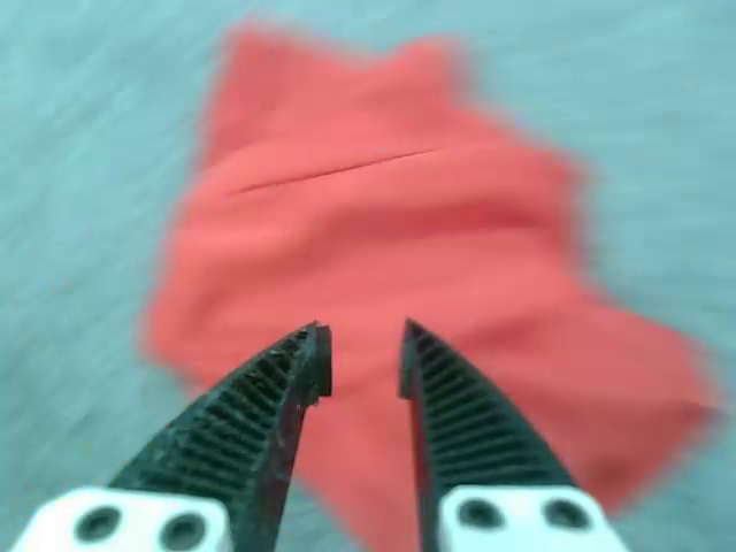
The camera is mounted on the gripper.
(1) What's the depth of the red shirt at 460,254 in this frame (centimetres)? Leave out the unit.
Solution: 23.4
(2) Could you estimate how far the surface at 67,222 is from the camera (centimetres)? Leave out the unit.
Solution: 22.4
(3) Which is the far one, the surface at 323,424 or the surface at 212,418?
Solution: surface at 323,424
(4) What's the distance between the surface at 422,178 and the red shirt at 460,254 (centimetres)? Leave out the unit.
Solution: 3.8
